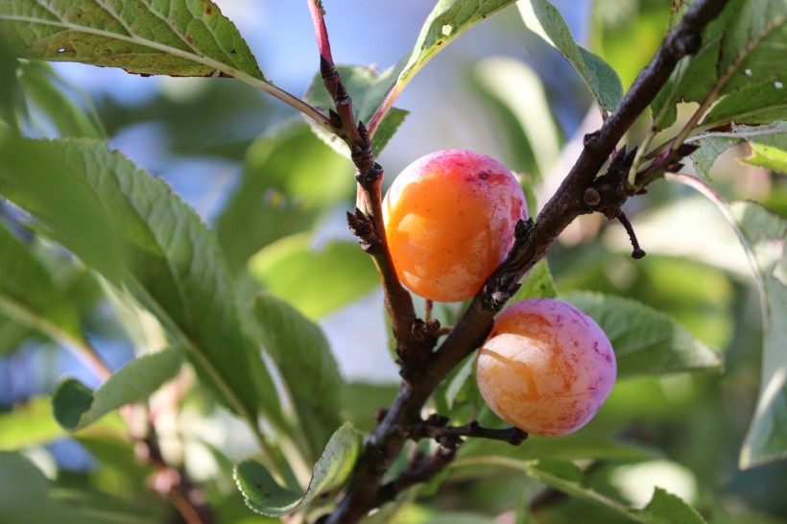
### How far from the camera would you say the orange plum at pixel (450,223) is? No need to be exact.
24 centimeters

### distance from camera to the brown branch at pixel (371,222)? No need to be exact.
24 centimeters

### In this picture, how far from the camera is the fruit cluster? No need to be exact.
24 centimeters

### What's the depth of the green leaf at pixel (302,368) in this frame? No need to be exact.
30 centimeters

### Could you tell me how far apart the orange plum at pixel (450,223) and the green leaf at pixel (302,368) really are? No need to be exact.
8 centimeters

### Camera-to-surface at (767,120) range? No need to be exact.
23 centimeters

